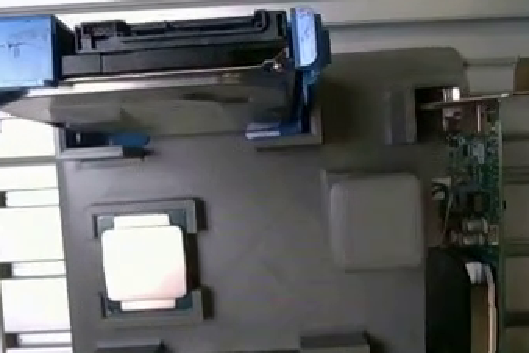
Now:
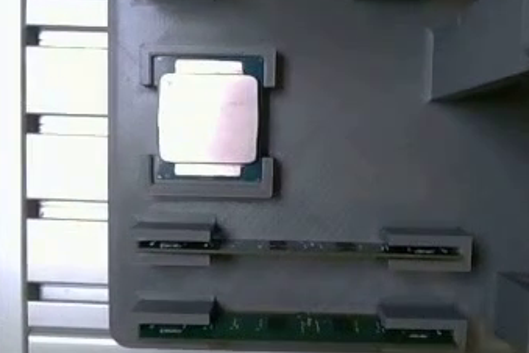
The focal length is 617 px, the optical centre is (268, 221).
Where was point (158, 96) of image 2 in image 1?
[102, 248]
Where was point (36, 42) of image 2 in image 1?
[2, 204]
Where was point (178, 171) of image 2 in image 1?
[124, 307]
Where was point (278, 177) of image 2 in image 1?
[208, 303]
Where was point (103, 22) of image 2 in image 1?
[55, 184]
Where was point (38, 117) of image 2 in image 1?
[9, 265]
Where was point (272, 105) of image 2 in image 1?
[198, 243]
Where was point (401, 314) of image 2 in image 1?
out of view
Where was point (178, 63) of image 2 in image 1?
[116, 220]
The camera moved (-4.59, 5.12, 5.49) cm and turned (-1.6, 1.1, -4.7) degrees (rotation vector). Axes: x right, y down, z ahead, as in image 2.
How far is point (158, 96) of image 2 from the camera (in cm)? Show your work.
Same point in image 1: (102, 248)
Lens distortion: small
Without the rotation = (102, 248) rotated by (1.6, -1.1, 4.7) degrees = (88, 217)
Disparity in y = 217 - 96 = 121 px
Pixels from centre = 217 - 221 = -4 px
Depth = (focal length * move down - pixels from centre * move ahead) / disparity = (617 * 5.12 - (-4) * 5.49) / 121 = (3159.04 - (-21.96)) / 121 = 3181 / 121 = 26.3 cm
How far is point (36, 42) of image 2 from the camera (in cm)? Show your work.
Same point in image 1: (2, 204)
Lens distortion: small
Without the rotation = (2, 204) rotated by (1.6, -1.1, 4.7) degrees = (-10, 164)
Disparity in y = 164 - 42 = 122 px
Pixels from centre = 164 - 221 = -57 px
Depth = (focal length * move down - pixels from centre * move ahead) / disparity = (617 * 5.12 - (-57) * 5.49) / 122 = (3159.04 - (-312.93)) / 122 = 3471.97 / 122 = 28.5 cm
